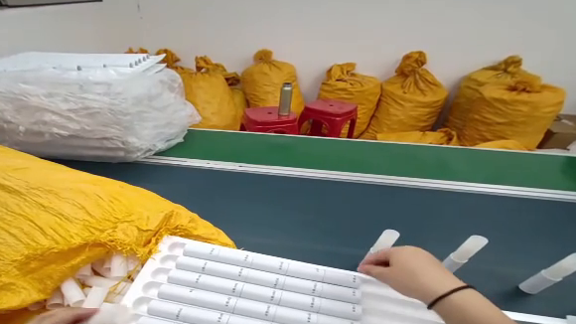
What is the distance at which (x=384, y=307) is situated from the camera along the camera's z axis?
1.234ft

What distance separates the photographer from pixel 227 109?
2.13m

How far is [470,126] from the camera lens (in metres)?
2.31

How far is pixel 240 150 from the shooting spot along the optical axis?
97.9 centimetres

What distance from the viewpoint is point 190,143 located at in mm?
978

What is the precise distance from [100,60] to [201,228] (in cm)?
69.1

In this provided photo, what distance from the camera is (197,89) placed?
194.6cm

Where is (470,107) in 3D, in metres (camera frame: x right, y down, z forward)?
(1.138, -0.411, 2.385)

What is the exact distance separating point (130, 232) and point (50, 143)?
1.577ft

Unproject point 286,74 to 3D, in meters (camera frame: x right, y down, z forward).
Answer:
(-0.029, -0.712, 2.314)

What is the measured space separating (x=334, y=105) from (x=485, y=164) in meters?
1.27

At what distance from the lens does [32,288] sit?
1.082 ft

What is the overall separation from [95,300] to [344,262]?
0.36 meters

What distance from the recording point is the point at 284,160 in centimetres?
97.8

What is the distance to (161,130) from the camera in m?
0.81

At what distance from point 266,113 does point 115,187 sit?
4.659ft

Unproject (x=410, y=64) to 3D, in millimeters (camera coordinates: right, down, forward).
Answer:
(723, -744, 2342)
